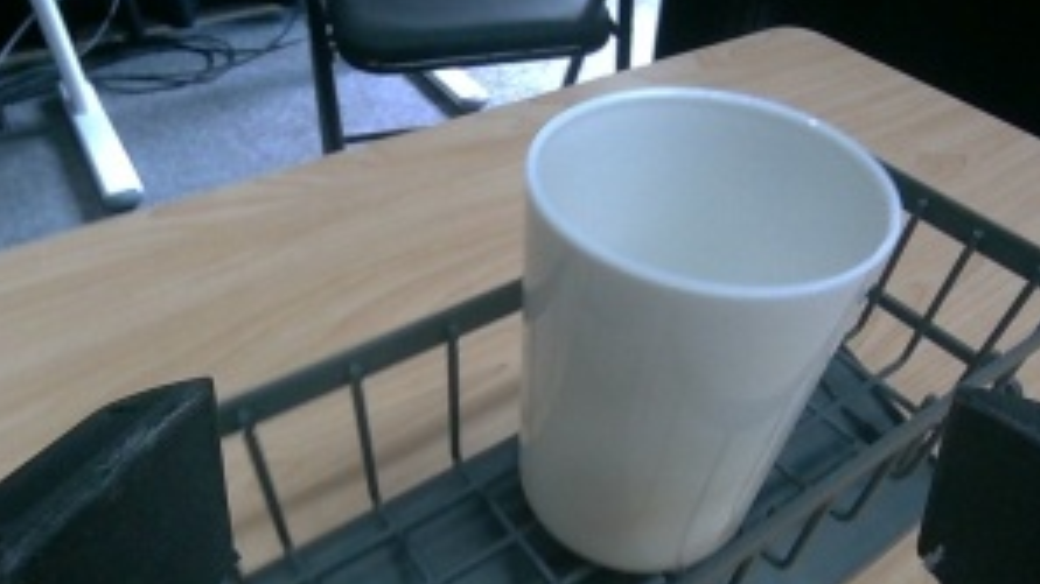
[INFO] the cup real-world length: 11.3cm
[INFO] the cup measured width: 6.7cm
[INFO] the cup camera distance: 18.7cm
